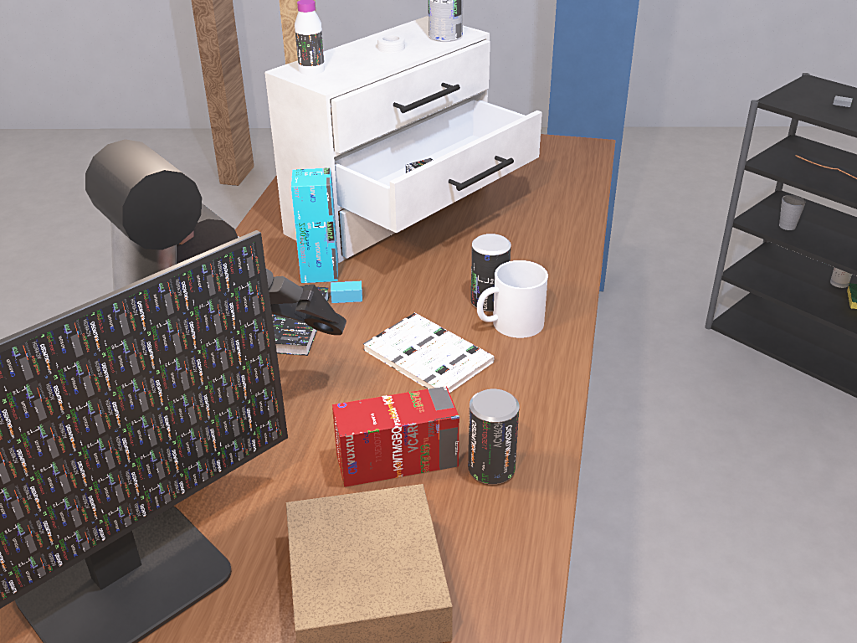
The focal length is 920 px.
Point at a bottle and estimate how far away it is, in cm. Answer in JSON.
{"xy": [309, 38], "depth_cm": 158.8}
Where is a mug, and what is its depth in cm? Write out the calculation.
Location: (515, 302)
Edges: (508, 335), (514, 261)
Apparent span = √((514 - 508)² + (335 - 261)²) = 74 px
Real span ≈ 12.7 cm
Distance from the camera = focal length · real span / apparent span = 920 · 12.7 / 74 = 157.9 cm
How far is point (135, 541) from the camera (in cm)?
117.7
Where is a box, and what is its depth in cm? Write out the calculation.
Location: (315, 224)
Edges: (310, 169), (318, 281)
Apparent span = √((318 - 310)² + (281 - 169)²) = 112 px
Real span ≈ 20.5 cm
Distance from the camera = focal length · real span / apparent span = 920 · 20.5 / 112 = 168.4 cm
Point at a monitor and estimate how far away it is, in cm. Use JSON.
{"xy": [131, 444], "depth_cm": 104.0}
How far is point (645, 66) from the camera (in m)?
4.275
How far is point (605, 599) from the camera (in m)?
2.215
